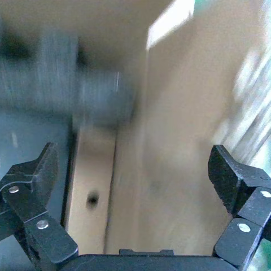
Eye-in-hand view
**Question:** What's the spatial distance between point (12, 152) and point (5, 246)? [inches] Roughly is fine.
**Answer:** 5 in

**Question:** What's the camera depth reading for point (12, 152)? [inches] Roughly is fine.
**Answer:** 13 in

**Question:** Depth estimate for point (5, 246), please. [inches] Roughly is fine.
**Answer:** 13 in

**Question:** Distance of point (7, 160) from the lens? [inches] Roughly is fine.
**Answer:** 13 in

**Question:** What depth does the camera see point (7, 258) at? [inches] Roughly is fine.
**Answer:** 13 in

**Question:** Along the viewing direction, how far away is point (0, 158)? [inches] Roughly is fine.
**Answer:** 13 in

